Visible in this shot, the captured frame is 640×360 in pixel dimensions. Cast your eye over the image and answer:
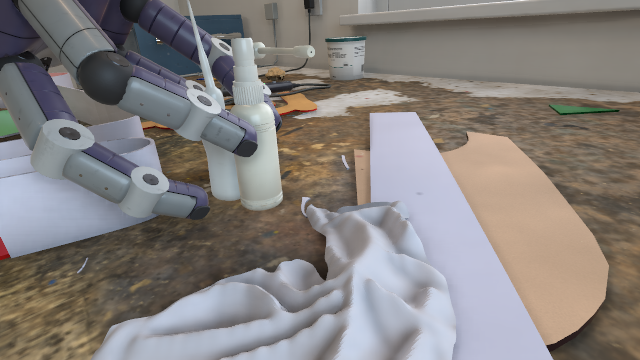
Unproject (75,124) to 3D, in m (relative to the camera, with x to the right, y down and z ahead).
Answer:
(-0.160, -0.036, 0.228)

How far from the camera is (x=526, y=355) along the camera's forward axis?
0.494ft

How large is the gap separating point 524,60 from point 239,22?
1209mm

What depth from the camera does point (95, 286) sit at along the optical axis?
22.0 centimetres

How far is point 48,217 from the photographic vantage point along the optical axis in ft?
0.840

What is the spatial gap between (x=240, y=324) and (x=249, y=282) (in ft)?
0.125

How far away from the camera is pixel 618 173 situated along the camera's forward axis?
1.084 feet

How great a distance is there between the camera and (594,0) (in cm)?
62.8

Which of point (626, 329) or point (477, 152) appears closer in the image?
point (626, 329)

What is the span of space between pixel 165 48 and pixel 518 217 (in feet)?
4.832

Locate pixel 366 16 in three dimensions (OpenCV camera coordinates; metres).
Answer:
(0.135, -0.474, 1.009)

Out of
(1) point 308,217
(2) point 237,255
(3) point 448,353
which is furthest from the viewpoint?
(1) point 308,217

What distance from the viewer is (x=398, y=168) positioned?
13.72 inches

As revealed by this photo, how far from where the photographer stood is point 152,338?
0.550 ft

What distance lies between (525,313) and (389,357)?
74mm

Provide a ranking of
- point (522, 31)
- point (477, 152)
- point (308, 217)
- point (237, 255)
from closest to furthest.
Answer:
point (237, 255) → point (308, 217) → point (477, 152) → point (522, 31)

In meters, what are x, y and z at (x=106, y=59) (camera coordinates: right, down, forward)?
(-0.121, -0.068, 0.197)

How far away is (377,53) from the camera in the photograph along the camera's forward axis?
1092 mm

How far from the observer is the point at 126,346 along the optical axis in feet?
0.556

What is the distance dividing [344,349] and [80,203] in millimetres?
233

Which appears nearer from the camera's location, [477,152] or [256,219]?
[256,219]

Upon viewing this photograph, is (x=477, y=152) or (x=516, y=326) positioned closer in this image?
(x=516, y=326)

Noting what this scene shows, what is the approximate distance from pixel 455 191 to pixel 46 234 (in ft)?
1.057
